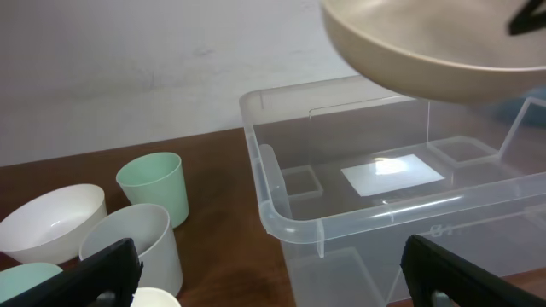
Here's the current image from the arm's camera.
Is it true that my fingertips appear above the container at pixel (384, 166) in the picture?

No.

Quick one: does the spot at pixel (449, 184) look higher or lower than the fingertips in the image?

Higher.

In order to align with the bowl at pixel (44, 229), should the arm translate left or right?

Left.

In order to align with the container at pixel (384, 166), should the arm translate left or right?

Right.

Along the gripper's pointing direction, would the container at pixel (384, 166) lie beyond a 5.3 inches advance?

Yes.

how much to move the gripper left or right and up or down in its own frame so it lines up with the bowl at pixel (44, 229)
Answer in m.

Left by 0.312 metres, down by 0.184 metres.

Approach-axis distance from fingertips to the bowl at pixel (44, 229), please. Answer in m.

0.217 metres.

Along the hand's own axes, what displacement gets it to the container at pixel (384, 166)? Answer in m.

Right by 0.169 metres, down by 0.132 metres, forward by 0.303 metres.

